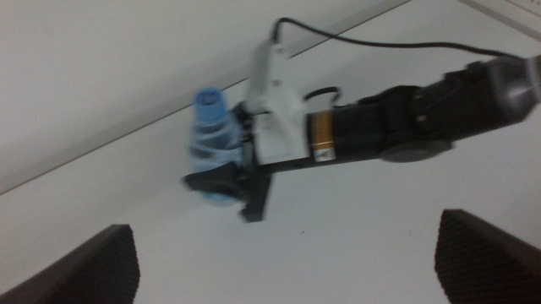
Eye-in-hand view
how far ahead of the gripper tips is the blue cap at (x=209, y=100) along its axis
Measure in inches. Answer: 11.5 in
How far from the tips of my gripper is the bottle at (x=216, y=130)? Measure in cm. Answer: 29.2 cm
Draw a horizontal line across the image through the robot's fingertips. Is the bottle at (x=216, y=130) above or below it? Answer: Above
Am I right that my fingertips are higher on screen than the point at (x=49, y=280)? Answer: Yes
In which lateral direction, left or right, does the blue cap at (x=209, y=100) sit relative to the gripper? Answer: Left
